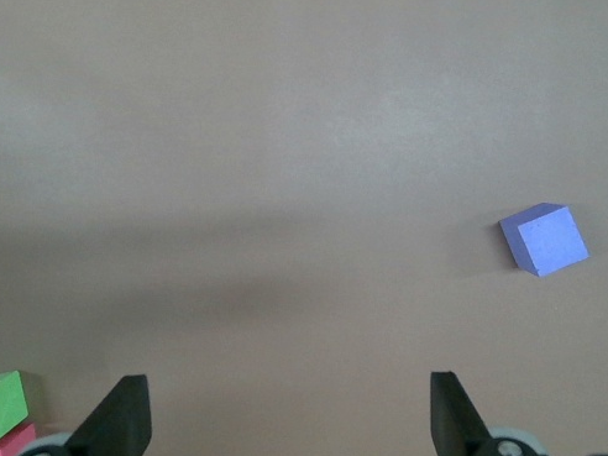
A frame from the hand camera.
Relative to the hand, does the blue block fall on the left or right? right
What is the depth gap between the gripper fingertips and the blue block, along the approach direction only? approx. 34.1 centimeters
